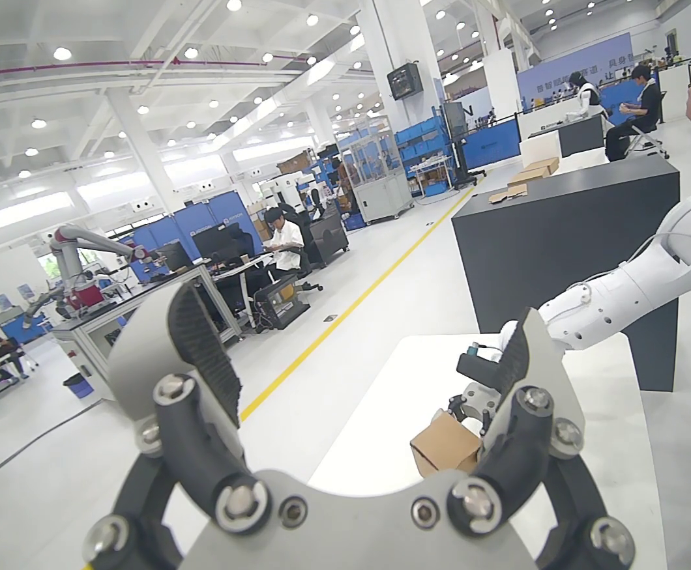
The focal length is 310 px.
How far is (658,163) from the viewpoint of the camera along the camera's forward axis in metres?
0.933

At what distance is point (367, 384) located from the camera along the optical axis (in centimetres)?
190.6

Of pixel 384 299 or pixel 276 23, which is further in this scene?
pixel 276 23

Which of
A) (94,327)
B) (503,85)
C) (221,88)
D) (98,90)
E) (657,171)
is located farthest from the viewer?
(221,88)

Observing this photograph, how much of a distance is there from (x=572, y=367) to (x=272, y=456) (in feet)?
5.110

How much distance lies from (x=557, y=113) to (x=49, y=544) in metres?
6.817

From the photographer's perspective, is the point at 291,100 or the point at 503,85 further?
the point at 291,100

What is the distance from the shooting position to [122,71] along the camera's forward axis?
180.56 inches

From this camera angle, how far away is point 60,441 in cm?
275.5

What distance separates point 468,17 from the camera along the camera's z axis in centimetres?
588.8

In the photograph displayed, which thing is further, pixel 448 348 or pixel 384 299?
pixel 384 299

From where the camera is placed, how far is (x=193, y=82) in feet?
18.012

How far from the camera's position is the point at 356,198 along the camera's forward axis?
19.060 ft

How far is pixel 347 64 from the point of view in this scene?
638.3 cm

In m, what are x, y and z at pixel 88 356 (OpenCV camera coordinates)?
(-2.021, 0.555, 2.444)

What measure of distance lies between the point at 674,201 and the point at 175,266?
3847 mm

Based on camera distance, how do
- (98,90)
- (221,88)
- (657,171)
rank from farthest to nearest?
(221,88) > (98,90) > (657,171)

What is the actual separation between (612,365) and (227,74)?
23.426 ft

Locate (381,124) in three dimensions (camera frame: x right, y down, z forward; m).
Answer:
(0.634, -2.877, 5.567)

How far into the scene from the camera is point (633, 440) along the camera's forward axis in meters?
0.456

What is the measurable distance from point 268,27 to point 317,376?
19.737ft

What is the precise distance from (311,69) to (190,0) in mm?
2979

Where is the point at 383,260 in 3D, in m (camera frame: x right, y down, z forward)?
(0.482, -0.302, 3.914)
